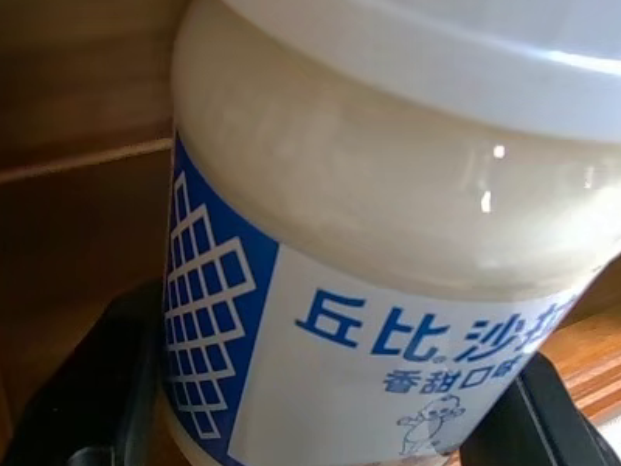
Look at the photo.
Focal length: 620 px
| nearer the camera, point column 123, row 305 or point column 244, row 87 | Point column 244, row 87. |
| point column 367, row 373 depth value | 2.6 inches. |
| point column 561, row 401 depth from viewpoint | 3.2 inches. |
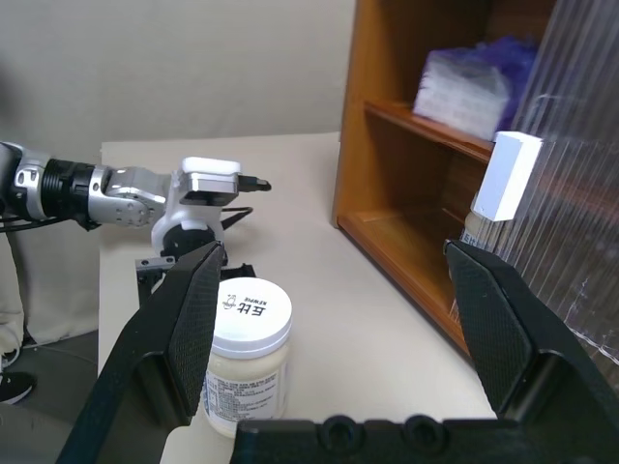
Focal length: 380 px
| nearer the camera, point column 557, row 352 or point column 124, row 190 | Point column 557, row 352. |
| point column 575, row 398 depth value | 2.5 inches. |
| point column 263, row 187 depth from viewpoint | 12.9 inches. |
